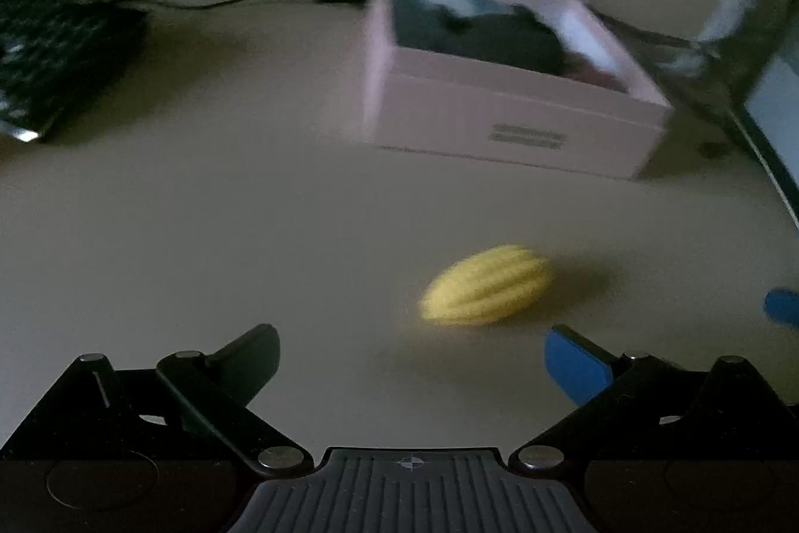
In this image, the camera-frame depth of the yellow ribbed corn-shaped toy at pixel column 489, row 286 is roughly 0.19 m.
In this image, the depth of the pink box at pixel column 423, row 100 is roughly 0.24 m.
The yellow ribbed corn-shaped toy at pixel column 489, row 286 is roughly 0.03 m across.
